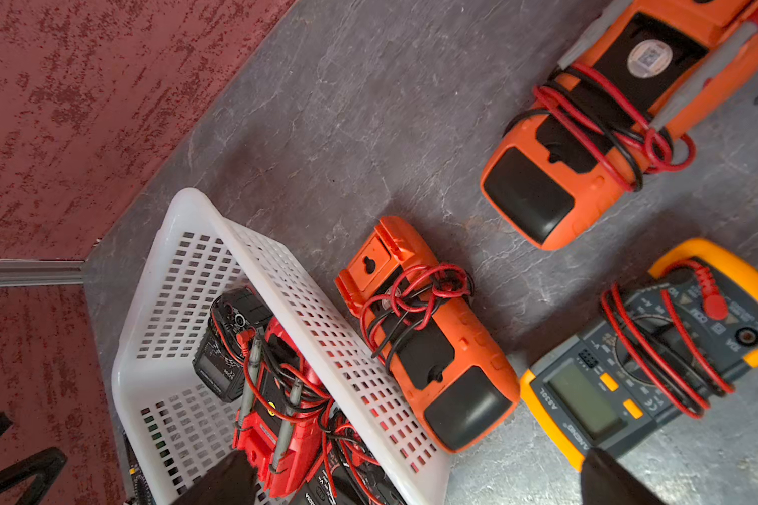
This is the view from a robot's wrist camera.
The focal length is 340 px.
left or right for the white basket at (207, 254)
left

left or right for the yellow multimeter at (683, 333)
right

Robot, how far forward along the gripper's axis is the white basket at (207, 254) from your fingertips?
25.3 centimetres

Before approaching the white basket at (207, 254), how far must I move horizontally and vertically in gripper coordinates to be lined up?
21.0 centimetres to the left / 4.5 centimetres down

